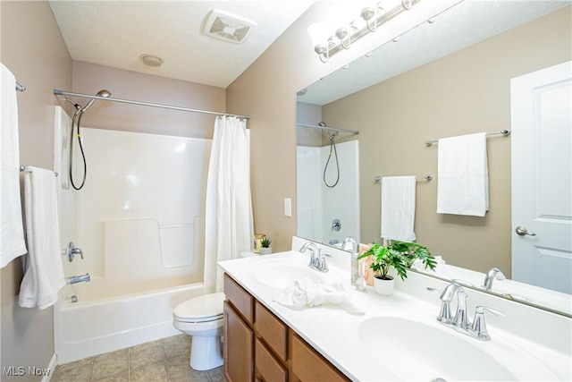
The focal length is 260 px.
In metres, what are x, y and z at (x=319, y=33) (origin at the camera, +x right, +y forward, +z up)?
(0.20, 1.52, 0.92)

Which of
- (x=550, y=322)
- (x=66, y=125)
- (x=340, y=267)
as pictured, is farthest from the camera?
(x=66, y=125)

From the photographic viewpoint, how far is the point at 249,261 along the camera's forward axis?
1.64m

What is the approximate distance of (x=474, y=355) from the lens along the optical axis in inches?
29.3

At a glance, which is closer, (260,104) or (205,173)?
(260,104)

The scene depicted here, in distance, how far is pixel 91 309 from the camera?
201 cm

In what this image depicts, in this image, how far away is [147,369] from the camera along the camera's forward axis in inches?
72.4

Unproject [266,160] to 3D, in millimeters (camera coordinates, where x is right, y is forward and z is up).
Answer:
(-169, 2291, 267)

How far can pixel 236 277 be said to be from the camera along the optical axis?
1364 mm

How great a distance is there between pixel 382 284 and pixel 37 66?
224 centimetres

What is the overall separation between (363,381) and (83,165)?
293 centimetres

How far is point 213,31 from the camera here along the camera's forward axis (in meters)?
2.02

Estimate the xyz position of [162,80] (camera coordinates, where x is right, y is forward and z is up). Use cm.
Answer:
(-137, 289, 123)

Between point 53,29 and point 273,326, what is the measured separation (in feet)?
7.97

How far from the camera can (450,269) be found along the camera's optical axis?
1.01 m

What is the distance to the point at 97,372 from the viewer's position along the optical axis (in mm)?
1813

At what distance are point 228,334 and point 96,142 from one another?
228cm

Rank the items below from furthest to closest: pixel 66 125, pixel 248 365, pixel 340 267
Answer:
pixel 66 125, pixel 340 267, pixel 248 365

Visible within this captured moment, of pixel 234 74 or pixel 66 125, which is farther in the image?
pixel 234 74

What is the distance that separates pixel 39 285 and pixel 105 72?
2.22 m

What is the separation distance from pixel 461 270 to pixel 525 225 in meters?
0.27

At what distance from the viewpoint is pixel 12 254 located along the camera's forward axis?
1013 millimetres

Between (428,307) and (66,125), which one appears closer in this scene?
(428,307)
